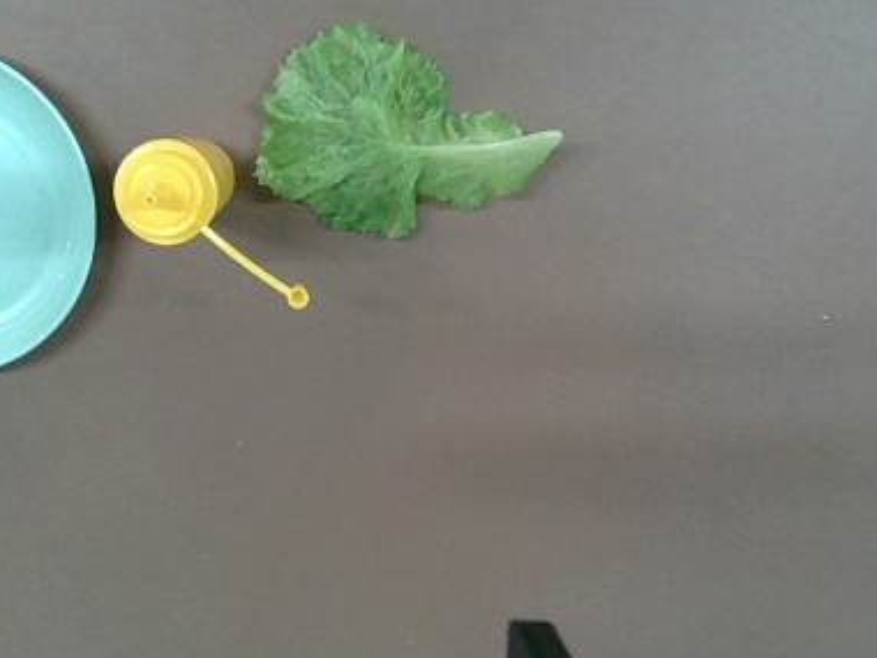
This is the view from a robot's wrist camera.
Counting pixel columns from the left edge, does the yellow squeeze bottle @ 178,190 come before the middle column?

Yes

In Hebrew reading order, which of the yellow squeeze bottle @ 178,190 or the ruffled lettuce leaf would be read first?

The ruffled lettuce leaf

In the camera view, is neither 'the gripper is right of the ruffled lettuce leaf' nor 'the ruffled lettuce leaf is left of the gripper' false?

No

